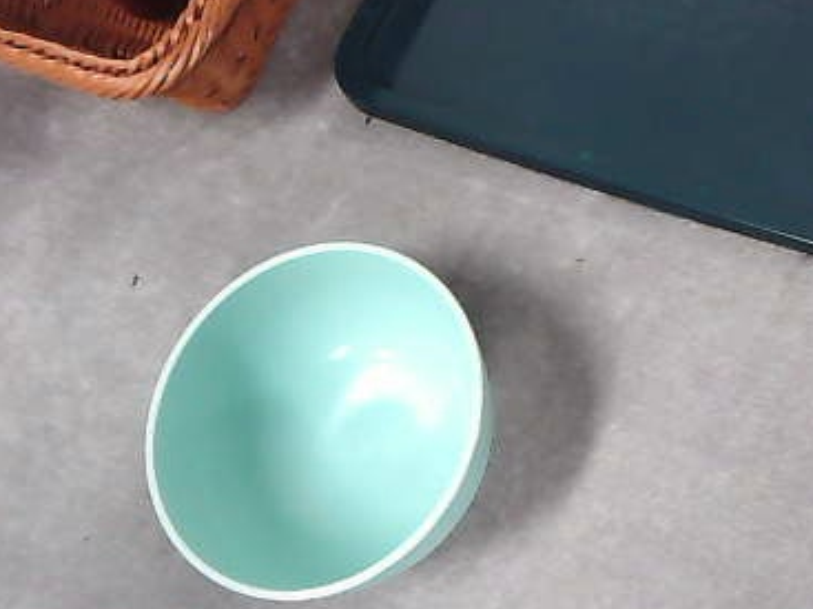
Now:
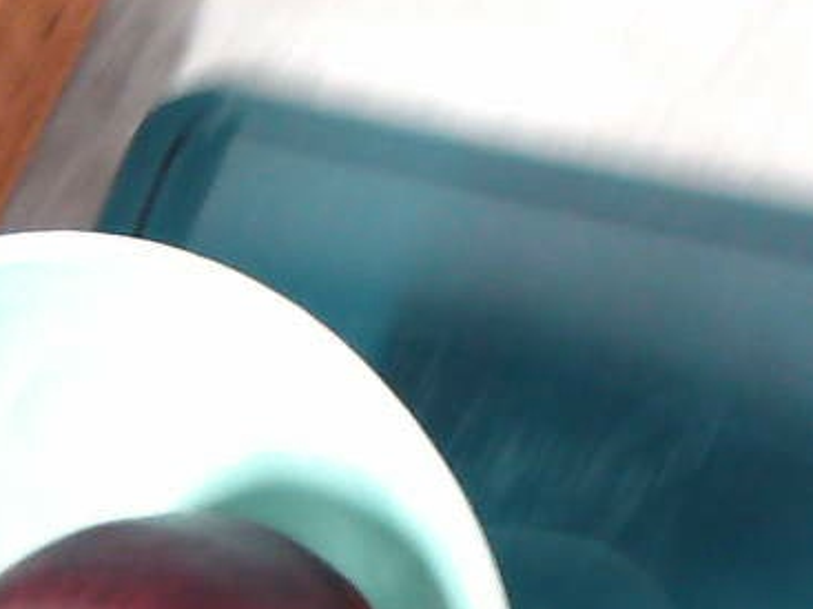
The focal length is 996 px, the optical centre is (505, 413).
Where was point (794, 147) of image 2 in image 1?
out of view
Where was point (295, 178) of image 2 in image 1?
out of view
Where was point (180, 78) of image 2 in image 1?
out of view
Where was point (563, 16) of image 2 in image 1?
out of view
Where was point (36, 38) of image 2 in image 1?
out of view
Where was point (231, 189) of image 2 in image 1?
out of view
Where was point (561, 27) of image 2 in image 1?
out of view
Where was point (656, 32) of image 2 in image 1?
out of view
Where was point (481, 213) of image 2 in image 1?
out of view
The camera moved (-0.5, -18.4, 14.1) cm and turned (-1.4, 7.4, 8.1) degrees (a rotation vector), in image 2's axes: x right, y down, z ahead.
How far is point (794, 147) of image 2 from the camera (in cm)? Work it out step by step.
Match in image 1: out of view, so can't triangulate
Depth by eye: about 24.9 cm
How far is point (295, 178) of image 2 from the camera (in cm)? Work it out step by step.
Match in image 1: out of view, so can't triangulate
Depth by eye: about 27.8 cm
